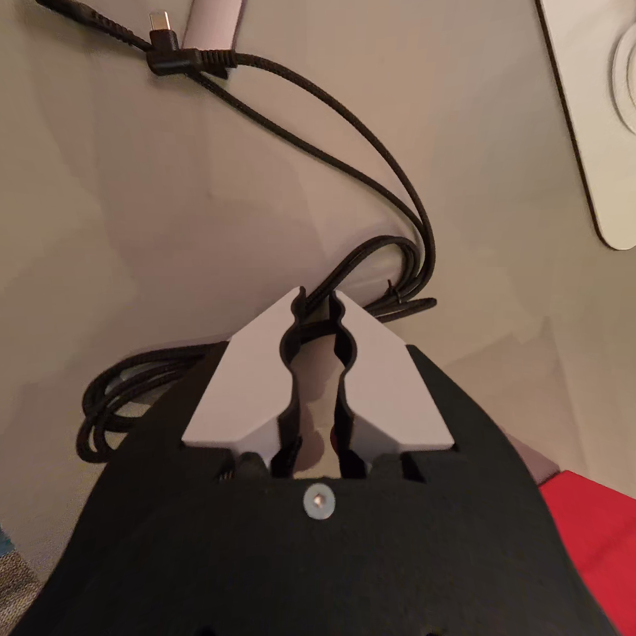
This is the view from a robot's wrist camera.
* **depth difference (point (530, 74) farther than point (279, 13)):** 4.5 centimetres
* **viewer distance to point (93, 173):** 12.6 centimetres
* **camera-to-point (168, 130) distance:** 13.3 centimetres
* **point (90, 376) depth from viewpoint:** 13.1 centimetres
